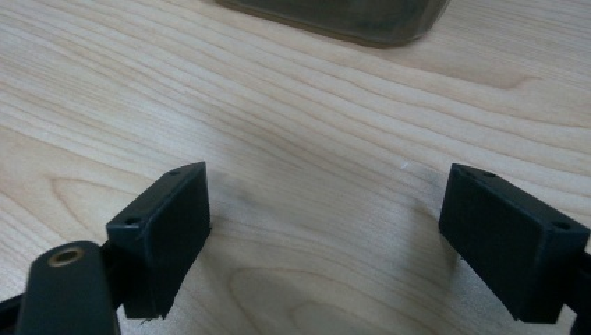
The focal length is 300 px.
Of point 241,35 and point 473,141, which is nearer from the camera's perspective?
point 473,141

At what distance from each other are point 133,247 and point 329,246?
2.32 inches

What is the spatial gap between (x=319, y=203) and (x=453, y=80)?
0.083m

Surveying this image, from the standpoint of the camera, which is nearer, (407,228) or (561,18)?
(407,228)

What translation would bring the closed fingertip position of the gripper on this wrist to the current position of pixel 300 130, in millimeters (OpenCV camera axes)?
(-7, -21, 8)

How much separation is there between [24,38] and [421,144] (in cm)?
19.1

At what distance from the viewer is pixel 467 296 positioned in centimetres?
9.1

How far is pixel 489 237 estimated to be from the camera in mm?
71

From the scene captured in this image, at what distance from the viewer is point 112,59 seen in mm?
140

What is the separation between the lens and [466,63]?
0.137 metres

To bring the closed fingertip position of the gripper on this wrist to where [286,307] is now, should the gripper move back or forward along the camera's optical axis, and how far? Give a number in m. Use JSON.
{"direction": "back", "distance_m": 0.022}

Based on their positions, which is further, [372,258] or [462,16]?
[462,16]

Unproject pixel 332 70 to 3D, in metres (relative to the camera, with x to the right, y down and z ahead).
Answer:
(0.017, -0.043, 0.135)

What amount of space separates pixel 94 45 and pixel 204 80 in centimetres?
6.1

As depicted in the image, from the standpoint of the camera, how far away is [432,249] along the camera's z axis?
0.098 meters

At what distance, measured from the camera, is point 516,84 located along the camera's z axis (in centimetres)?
13.1

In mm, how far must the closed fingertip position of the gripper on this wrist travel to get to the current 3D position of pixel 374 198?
20

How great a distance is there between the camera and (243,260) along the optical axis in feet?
0.318

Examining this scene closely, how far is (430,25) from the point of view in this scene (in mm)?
142

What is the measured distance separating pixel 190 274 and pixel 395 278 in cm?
6.4

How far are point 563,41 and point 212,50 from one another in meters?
0.166

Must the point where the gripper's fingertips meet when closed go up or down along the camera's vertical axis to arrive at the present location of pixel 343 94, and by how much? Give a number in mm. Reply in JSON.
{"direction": "up", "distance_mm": 37}

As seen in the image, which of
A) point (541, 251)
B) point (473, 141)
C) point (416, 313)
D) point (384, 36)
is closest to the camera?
point (541, 251)

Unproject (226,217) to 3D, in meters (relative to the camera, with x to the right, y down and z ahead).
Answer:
(-0.023, 0.017, 0.104)

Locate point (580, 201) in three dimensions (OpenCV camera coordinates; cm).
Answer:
(10.0, 1.2, 10.5)

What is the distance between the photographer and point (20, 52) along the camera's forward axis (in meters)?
0.142

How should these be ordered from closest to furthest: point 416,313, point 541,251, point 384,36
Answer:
point 541,251, point 416,313, point 384,36
